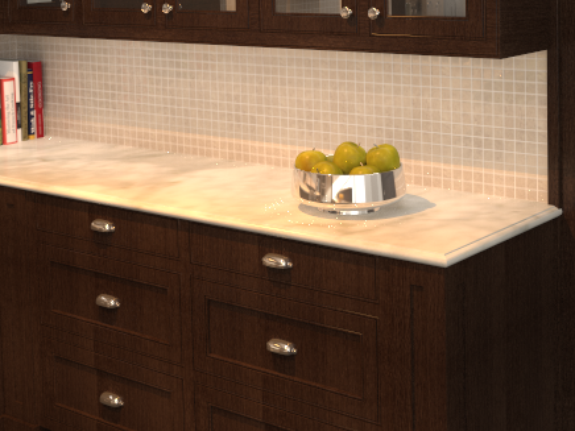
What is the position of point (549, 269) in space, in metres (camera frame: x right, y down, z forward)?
(0.71, 0.14, 3.29)

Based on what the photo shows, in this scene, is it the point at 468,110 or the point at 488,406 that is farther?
the point at 468,110

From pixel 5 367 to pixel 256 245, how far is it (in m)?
1.23

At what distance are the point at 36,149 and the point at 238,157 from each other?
810 mm

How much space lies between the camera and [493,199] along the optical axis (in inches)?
132

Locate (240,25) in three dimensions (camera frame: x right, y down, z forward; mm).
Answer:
(-139, -565, 3447)

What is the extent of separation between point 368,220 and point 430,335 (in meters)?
0.39

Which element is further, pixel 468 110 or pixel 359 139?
pixel 359 139

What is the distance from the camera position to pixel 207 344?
336 centimetres

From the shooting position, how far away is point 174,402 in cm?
349

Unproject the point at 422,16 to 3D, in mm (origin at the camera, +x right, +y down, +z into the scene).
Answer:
(359, -524, 3064)

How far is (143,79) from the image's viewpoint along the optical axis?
13.7 ft

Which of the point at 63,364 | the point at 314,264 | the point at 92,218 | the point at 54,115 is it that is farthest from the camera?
the point at 54,115

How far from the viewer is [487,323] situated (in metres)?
3.03

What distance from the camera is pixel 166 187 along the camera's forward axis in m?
3.57

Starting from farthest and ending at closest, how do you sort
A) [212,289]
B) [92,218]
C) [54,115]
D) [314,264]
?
[54,115] > [92,218] > [212,289] > [314,264]

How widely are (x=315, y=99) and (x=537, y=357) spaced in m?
1.03

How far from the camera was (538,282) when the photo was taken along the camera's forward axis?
324cm

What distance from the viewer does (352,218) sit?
316cm

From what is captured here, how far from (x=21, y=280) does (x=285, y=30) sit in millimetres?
1228

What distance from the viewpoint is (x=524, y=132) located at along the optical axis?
3.29 metres

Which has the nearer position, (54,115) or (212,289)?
(212,289)

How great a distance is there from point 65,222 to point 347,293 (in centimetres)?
106
